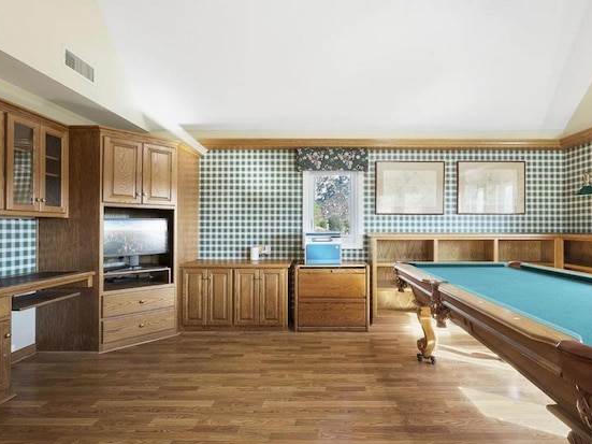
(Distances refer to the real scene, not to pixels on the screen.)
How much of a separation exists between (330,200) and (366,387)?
261 cm

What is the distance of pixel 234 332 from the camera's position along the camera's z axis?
3.95 m

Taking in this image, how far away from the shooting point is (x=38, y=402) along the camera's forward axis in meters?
2.49

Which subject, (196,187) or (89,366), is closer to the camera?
(89,366)

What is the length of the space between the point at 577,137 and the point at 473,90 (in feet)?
5.10

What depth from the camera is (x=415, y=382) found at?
2.60m

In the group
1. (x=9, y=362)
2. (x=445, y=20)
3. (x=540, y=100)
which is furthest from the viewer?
(x=540, y=100)

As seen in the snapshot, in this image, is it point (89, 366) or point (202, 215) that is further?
point (202, 215)

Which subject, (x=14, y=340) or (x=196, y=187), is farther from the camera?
(x=196, y=187)

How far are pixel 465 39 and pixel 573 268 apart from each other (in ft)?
10.1

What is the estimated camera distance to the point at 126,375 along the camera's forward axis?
9.43ft

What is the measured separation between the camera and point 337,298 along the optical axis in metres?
3.90

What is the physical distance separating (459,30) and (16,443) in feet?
15.9

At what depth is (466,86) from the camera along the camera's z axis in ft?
12.1

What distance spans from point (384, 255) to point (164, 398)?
312 cm

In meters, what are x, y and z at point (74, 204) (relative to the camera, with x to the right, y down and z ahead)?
(-2.31, -0.18, 3.44)

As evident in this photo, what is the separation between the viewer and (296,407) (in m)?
2.28

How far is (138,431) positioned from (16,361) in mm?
2033

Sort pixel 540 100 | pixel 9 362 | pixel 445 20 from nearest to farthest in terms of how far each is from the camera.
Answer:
1. pixel 9 362
2. pixel 445 20
3. pixel 540 100

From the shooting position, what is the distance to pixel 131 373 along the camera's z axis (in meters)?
2.91

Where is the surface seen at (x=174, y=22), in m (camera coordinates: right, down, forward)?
(-1.21, -2.01, 3.23)

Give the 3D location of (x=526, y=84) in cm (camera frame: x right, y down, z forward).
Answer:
(280, -166, 363)

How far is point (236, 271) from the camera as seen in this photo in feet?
13.0
